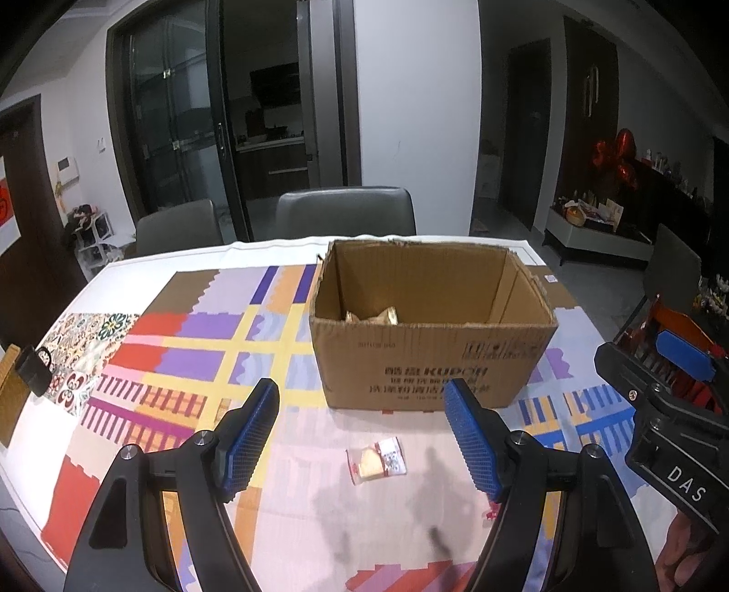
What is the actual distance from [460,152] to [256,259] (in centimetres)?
113.0

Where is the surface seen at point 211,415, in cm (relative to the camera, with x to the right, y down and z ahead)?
(-20.0, 14.1, 31.8)

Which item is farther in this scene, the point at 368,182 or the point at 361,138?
the point at 368,182

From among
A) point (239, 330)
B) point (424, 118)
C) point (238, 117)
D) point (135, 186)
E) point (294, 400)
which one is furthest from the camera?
point (238, 117)

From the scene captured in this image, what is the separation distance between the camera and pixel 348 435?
30.2cm

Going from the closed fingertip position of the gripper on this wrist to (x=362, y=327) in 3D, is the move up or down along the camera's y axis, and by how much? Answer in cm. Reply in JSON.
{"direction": "up", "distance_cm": 2.1}

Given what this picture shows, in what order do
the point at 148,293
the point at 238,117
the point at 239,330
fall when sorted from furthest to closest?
the point at 238,117 > the point at 148,293 > the point at 239,330

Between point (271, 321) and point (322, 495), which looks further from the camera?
point (271, 321)

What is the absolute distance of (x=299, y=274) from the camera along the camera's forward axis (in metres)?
0.571

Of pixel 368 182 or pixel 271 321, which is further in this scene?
pixel 368 182

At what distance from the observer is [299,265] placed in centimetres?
59.8

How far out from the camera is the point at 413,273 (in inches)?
14.10

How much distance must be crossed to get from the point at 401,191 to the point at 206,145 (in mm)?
1316

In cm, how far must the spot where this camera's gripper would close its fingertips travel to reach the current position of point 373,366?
13.3

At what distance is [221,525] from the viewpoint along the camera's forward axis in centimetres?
4.4

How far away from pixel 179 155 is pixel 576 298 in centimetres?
281.8

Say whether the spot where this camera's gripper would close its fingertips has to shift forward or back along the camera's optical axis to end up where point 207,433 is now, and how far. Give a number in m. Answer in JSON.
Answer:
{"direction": "back", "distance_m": 0.059}

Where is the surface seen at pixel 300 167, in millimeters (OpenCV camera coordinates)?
(-718, -1687, 2980)

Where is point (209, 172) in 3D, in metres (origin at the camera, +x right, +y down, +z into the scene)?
(-0.909, -0.822, 1.360)

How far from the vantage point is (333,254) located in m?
0.335

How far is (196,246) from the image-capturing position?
0.784 meters

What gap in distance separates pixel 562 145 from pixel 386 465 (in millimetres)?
2654

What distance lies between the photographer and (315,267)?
58.7 cm

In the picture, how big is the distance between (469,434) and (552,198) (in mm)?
2734

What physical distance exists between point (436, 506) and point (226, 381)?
31.7 centimetres

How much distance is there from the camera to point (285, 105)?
2.736 m

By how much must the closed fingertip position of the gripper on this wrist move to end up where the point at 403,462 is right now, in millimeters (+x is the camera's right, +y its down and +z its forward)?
(45, 129, 135)
